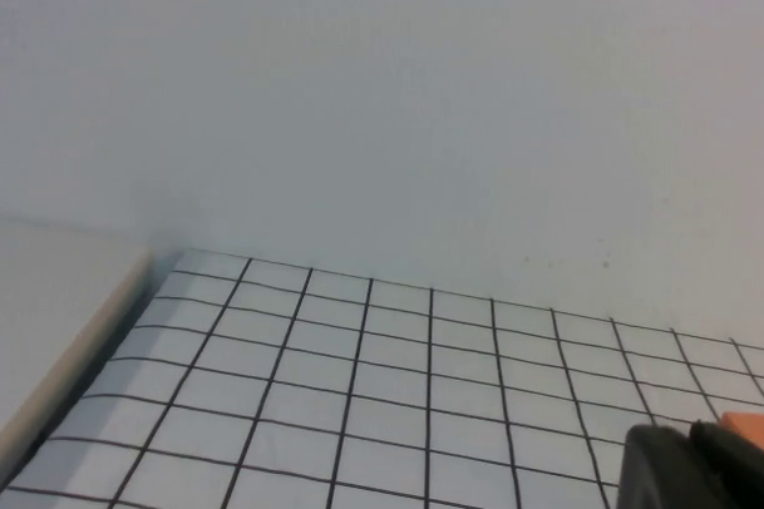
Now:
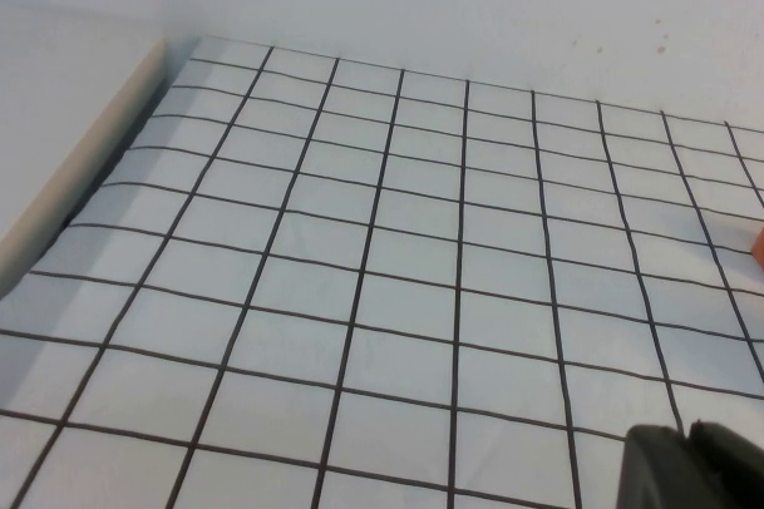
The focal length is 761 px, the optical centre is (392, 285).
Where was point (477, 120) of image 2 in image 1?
[441, 328]
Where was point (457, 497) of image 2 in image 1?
out of view
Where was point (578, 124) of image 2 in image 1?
[535, 331]
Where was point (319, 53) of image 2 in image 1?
[294, 264]
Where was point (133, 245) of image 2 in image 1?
[109, 458]
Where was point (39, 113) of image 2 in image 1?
[26, 325]
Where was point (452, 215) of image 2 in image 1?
[419, 422]
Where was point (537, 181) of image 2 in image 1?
[499, 387]
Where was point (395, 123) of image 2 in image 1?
[365, 330]
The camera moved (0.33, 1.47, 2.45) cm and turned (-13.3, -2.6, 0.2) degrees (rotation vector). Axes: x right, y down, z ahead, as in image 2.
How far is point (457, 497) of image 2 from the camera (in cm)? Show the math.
Same point in image 1: out of view, so can't triangulate
Depth by eye ≈ 27.9 cm
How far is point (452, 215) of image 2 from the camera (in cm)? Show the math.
Same point in image 1: (419, 422)
Lens distortion: small
Without the rotation = (419, 422) rotated by (13.3, 2.6, -0.2) degrees = (453, 244)
Disparity in y = 244 − 215 = 29 px
Pixels from centre = 244 − 285 = -41 px
Depth = (focal length × move down − pixels from centre × move ahead) ÷ disparity = (761 × 1.47 − (-41) × 2.45) ÷ 29 = (1118.67 − (-100.45)) ÷ 29 = 1219.12 ÷ 29 = 42.0 cm
